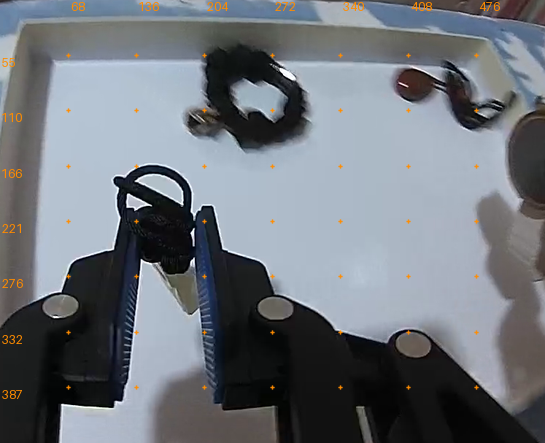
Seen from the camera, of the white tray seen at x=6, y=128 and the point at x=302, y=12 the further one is the point at x=302, y=12.
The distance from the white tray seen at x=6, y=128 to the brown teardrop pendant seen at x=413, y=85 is 0.25 m.
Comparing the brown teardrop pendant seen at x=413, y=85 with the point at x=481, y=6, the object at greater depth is the point at x=481, y=6.
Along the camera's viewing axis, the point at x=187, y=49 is 0.24 m out.
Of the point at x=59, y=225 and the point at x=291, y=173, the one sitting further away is the point at x=291, y=173.
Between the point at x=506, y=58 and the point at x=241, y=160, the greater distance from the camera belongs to the point at x=506, y=58.
